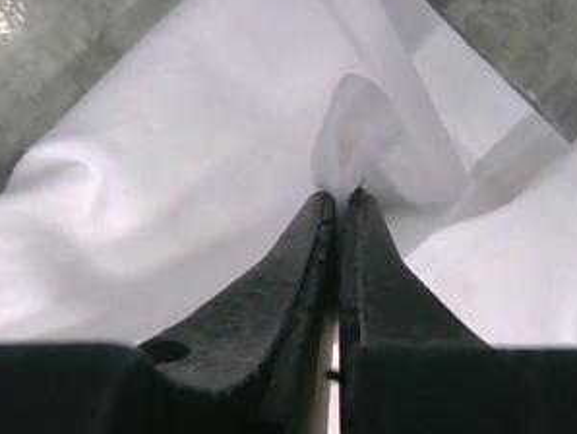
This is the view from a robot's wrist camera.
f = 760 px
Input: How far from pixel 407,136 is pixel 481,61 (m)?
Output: About 0.030m.
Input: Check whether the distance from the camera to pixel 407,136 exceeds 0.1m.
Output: Yes.
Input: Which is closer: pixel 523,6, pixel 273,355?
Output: Pixel 273,355.
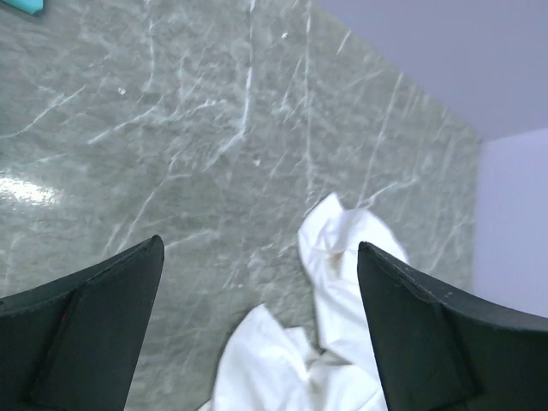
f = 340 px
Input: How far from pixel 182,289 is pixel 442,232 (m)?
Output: About 0.552m.
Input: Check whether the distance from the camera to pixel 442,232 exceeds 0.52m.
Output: Yes.
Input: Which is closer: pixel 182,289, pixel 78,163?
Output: Pixel 78,163.
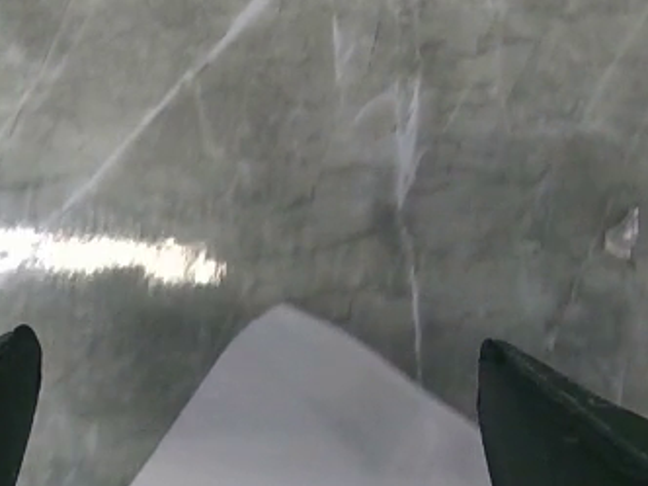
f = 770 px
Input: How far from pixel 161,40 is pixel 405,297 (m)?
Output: About 0.089m.
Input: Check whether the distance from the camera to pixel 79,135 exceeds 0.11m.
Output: Yes.
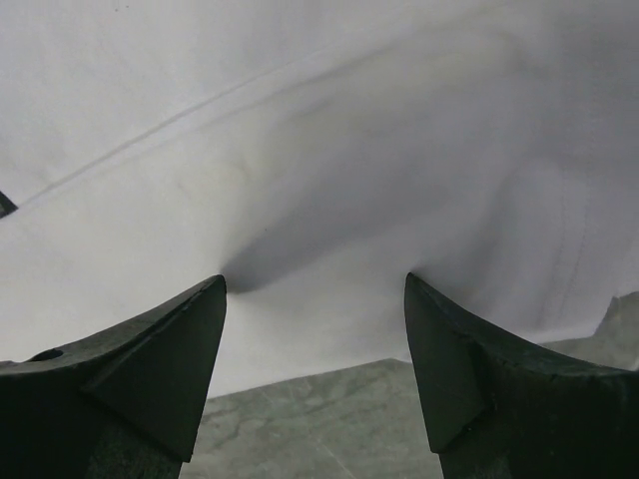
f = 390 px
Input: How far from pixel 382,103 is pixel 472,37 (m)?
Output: About 0.030m.
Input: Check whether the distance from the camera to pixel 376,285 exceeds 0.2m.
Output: No.
